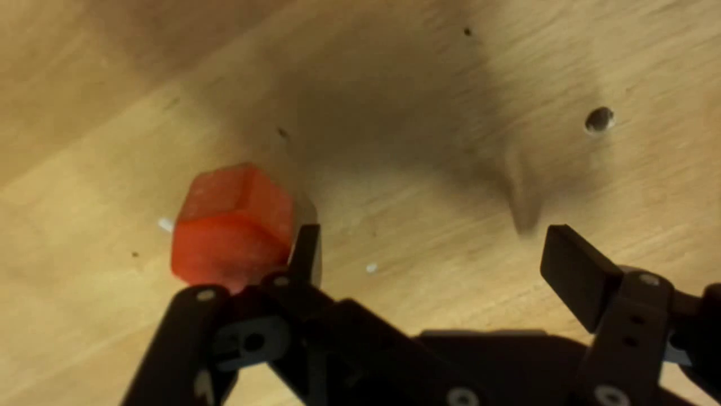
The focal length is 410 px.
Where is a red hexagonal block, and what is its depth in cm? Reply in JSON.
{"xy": [230, 228], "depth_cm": 12.2}
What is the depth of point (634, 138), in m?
0.15
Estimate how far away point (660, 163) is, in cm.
16.0
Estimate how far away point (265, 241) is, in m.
0.13
